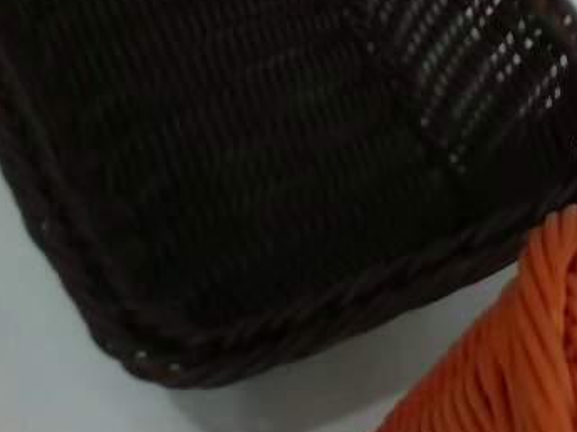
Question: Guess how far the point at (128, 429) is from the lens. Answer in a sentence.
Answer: The estimated depth of the point at (128, 429) from the camera is 36.5cm.

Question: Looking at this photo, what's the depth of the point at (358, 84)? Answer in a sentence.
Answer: Relative to the camera, the point at (358, 84) sits at a depth of 44.8cm.

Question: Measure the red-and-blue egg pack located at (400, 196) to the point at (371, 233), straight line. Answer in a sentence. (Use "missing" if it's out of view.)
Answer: missing

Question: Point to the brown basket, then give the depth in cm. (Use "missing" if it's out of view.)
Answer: (237, 61), 44.1cm

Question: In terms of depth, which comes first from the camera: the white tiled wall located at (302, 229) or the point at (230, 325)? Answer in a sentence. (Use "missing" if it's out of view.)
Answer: missing

